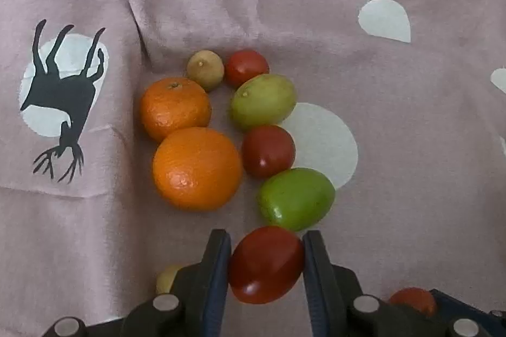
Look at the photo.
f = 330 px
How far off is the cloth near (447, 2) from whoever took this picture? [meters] The camera is 0.287 m from the cloth near (447, 2).
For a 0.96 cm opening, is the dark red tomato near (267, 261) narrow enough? no
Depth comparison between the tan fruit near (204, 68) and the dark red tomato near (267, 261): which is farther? The tan fruit sits farther back.
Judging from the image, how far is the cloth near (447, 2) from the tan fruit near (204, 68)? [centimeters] The distance is about 26.7 cm.
